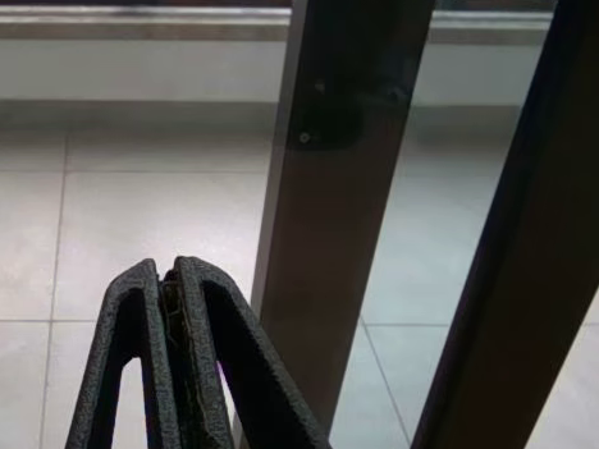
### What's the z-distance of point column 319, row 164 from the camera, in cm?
57.6 cm

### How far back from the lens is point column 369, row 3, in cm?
51.6 cm

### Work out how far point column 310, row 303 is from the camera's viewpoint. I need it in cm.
64.1 cm

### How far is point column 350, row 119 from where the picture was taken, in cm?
55.9 cm

